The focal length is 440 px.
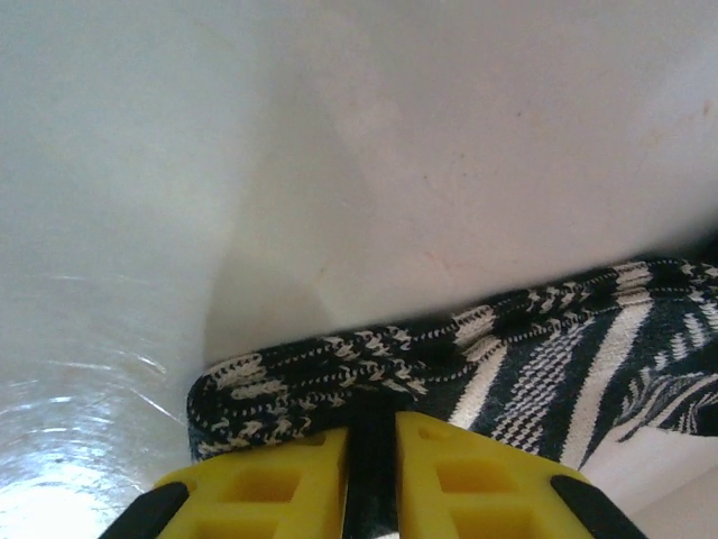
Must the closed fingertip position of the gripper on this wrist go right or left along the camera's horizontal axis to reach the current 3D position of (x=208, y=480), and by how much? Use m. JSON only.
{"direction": "left", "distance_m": 0.024}

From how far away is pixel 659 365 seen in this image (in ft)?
0.41

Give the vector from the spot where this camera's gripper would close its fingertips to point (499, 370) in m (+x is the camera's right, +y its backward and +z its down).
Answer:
(0.029, -0.003, -0.013)

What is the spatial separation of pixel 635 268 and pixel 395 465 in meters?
0.08

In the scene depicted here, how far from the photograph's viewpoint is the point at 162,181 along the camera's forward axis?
5.5 centimetres

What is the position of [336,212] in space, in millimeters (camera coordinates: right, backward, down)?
(-4, -69, -9)

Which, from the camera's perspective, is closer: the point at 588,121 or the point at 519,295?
the point at 588,121

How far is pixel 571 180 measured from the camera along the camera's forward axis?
0.09 meters

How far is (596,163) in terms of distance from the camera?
0.09 metres

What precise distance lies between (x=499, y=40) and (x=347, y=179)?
0.093 ft

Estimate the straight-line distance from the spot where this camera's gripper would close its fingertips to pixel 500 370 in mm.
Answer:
32

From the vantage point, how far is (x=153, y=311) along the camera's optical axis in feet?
0.22

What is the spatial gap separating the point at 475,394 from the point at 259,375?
0.159 feet

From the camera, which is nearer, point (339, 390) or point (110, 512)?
point (339, 390)

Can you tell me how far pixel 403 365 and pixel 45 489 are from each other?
75 millimetres

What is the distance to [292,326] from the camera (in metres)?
0.08

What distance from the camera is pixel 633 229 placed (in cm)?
10.8

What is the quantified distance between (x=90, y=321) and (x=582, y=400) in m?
0.12

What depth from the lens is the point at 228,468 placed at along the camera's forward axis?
0.07 m

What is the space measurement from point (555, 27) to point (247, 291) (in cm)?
6.1

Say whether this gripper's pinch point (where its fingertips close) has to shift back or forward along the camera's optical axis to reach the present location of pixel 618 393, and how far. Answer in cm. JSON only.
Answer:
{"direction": "forward", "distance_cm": 3.0}

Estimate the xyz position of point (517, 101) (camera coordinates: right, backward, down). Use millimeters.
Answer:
(25, -68, -26)

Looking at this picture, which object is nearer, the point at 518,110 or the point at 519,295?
the point at 518,110

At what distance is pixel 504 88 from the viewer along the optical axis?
0.215 ft

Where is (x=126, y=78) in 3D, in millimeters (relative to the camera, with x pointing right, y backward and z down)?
(-25, -46, -20)
